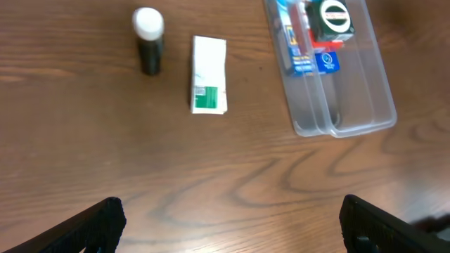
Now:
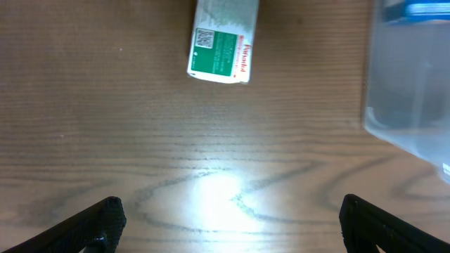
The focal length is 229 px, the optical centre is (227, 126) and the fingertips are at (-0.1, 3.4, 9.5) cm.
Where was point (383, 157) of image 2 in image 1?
[313, 150]
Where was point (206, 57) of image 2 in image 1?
[202, 100]
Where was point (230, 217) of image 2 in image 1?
[229, 209]
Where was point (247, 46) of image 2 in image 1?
[223, 92]
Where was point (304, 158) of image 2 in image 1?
[268, 157]
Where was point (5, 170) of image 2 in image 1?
[60, 197]
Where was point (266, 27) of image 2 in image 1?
[229, 84]
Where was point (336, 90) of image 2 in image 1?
[274, 114]
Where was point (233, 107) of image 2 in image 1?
[219, 130]
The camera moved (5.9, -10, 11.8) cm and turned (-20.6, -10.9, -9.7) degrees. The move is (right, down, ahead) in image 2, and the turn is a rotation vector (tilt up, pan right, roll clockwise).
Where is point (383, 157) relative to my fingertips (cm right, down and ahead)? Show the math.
Same point in image 1: (313, 150)
Lens distortion: small
Without the rotation = (313, 150) rotated by (20.6, 10.9, 9.7) degrees = (371, 85)
Disparity in y = 85 - 157 = -72 px
Pixels from centre = 85 - 126 = -41 px
Depth = (focal length * move down - pixels from centre * move ahead) / disparity = (229 * (-10) - (-41) * 11.8) / (-72) = (-2290 - (-483.8)) / (-72) = -1806.2 / (-72) = 25.1 cm
Right of the camera ~ 17.3 cm
Down from the camera ~ 3.3 cm
From the fingertips = (right, down, depth) - fingertips = (17.3, 3.3, 25.1) - (-0.1, 3.4, 9.5) = (17.4, -0.1, 15.6) cm
Between the fingers? no
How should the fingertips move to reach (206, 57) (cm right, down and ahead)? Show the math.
Same point in image 1: (202, 100)
Lens distortion: small
Without the rotation = (202, 100) rotated by (20.6, 10.9, 9.7) degrees = (259, 9)
Disparity in x = 259 - 206 = 53 px
Pixels from centre = 259 - 227 = 32 px
Depth = (focal length * move right - pixels from centre * move ahead) / disparity = (229 * 5.9 - 32 * 11.8) / 53 = (1351.1 - 377.6) / 53 = 973.5 / 53 = 18.4 cm
Right of the camera = (x - centre x) * depth / focal length = (206 - 227) * 18.4 / 229 = -1.7 cm
Down from the camera = (y - centre y) * depth / focal length = (57 - 126) * 18.4 / 229 = -5.5 cm
From the fingertips = (right, down, depth) - fingertips = (-1.7, -5.5, 18.4) - (-0.1, 3.4, 9.5) = (-1.6, -8.9, 8.9) cm
Between the fingers? no
